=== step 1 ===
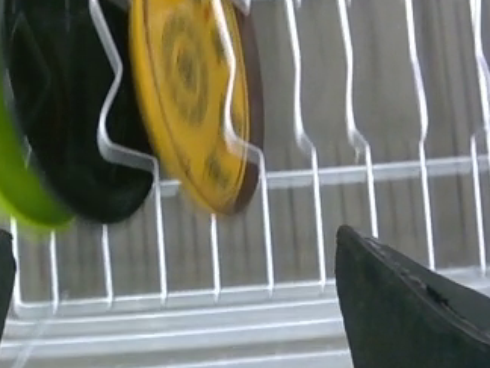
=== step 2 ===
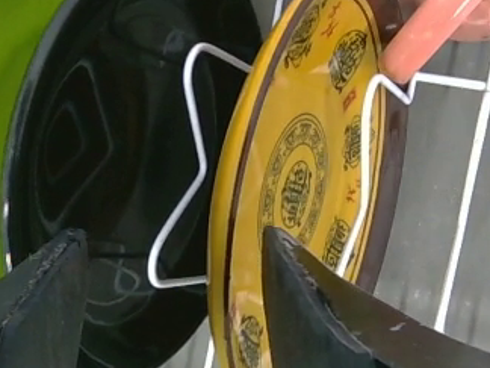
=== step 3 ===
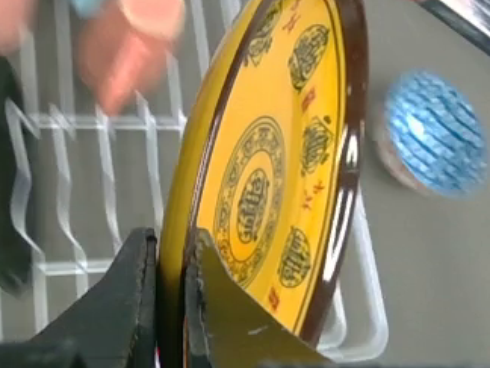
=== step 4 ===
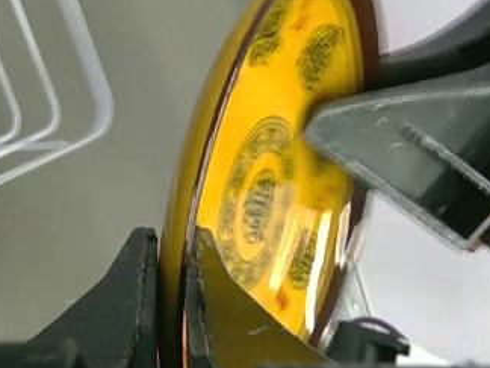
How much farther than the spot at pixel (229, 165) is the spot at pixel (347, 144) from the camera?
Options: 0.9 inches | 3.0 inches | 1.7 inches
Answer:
1.7 inches
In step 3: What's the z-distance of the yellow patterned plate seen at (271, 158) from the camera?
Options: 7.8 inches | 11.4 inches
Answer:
7.8 inches
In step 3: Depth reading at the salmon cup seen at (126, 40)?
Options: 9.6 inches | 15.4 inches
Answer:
15.4 inches
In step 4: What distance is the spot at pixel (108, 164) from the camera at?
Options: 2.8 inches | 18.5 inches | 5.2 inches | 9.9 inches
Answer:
18.5 inches
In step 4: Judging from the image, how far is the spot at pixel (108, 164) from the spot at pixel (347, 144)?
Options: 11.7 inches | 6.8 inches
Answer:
11.7 inches
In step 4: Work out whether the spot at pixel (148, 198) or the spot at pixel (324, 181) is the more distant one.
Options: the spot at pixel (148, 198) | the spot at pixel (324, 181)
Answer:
the spot at pixel (148, 198)
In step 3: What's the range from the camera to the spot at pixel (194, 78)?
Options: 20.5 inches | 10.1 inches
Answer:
20.5 inches
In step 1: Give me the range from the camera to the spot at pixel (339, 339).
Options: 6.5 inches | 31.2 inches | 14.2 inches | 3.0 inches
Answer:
14.2 inches
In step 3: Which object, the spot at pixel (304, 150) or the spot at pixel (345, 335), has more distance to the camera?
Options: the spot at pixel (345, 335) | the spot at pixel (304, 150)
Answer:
the spot at pixel (345, 335)
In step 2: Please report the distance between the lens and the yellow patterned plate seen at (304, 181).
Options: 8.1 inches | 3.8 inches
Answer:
8.1 inches
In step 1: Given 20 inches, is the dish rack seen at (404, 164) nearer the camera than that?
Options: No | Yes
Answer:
Yes
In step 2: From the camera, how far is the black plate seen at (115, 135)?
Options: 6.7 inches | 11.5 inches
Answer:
6.7 inches
